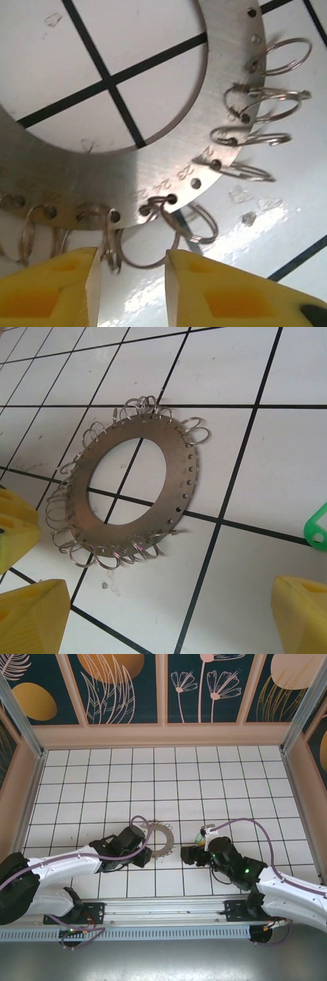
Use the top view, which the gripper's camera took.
Relative to my gripper, is the plate at (x=239, y=22) on the left or the right?
To reach the plate at (x=239, y=22), the hand has to go right.
vertical distance from gripper axis to the plate at (x=239, y=22) (tool frame) in inches?
In the gripper's frame, the plate at (x=239, y=22) sits relative to its pointing line, up or down, at 1.9 inches up.
Advance the TCP 1.4 inches along its approach direction: would it remain short of the plate at (x=239, y=22)? Write 1 for yes and 0 for no.
1
